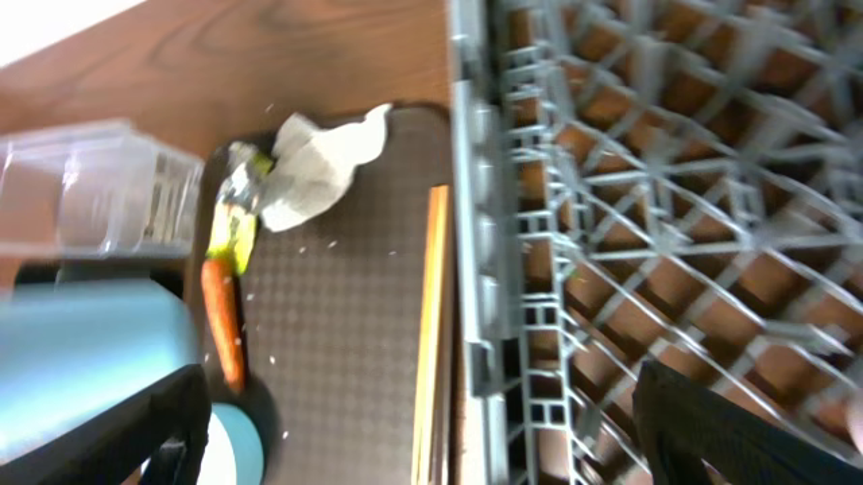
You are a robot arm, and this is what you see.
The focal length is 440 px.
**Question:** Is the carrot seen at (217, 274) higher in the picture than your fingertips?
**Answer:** Yes.

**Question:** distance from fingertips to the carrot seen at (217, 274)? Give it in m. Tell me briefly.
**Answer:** Around 0.400 metres, I'd say.

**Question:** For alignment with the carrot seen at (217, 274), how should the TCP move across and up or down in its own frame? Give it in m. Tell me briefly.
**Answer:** The gripper should go 0.211 metres left and 0.141 metres down.

